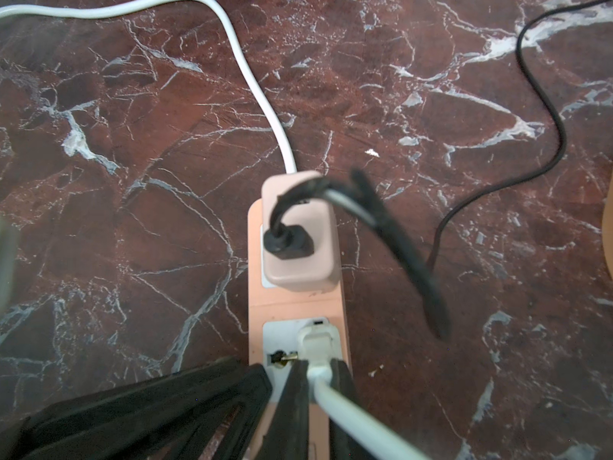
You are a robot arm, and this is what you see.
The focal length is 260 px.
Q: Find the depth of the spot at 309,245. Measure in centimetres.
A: 8.6 cm.
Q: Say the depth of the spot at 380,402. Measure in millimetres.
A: 141 mm.
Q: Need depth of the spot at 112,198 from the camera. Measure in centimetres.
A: 20.8 cm.
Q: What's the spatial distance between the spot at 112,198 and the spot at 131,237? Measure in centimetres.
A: 3.8 cm.
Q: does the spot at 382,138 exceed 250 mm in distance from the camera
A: No.
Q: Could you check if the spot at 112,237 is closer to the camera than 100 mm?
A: No.
